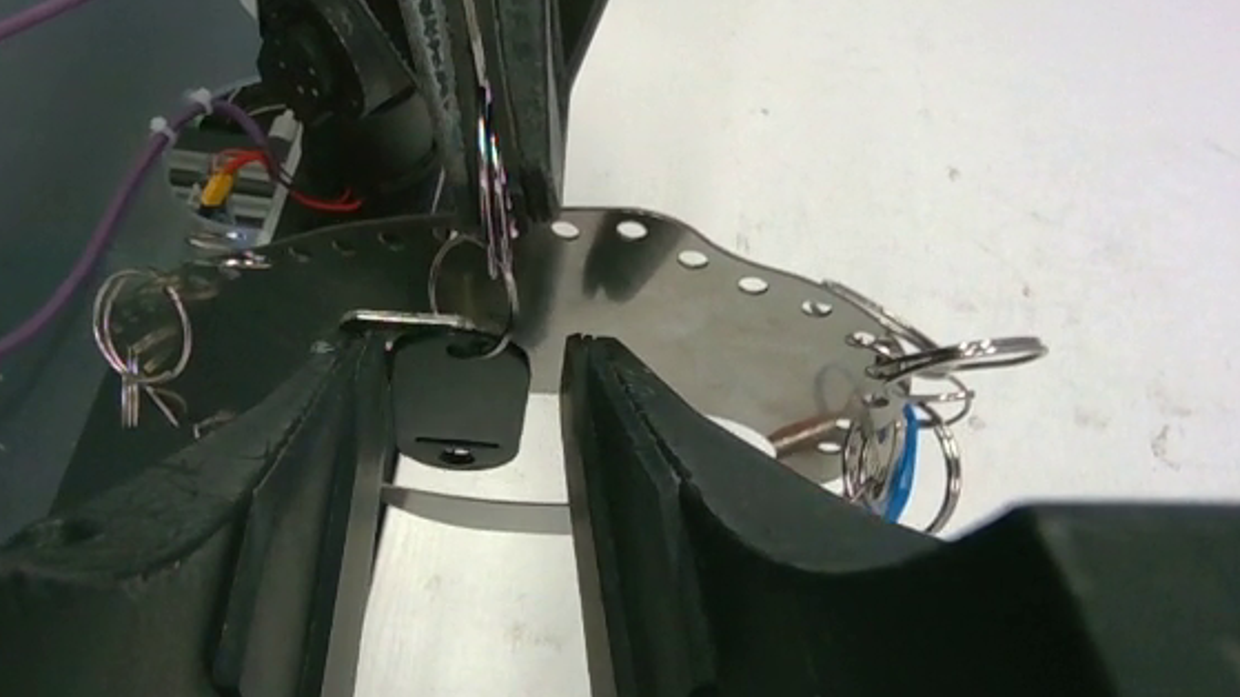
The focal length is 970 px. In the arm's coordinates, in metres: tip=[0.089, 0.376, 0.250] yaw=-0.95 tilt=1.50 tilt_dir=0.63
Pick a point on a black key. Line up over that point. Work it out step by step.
Black key: at (462, 385)
Spot straight below the gripper: (472, 356)
Gap right in the image ~ -0.001 m
Gap up in the image ~ -0.005 m
Image right, in the arm's axes = (cos(yaw), sin(yaw)) = (cos(-0.95), sin(-0.95)) = (0.582, -0.813)
Image up, in the arm's axes = (-sin(yaw), cos(yaw)) = (0.813, 0.582)
Move = gap right * image right + gap up * image up = -0.001 * (0.582, -0.813) + (-0.005) * (0.813, 0.582) = (-0.005, -0.002) m
Goal = tip + move = (0.089, 0.376) + (-0.005, -0.002) = (0.084, 0.374) m
Distance to move = sqrt((-0.005)**2 + (-0.002)**2) = 0.005 m
Lined up already (within 0.02 m)? 0.005 < 0.02, so yes
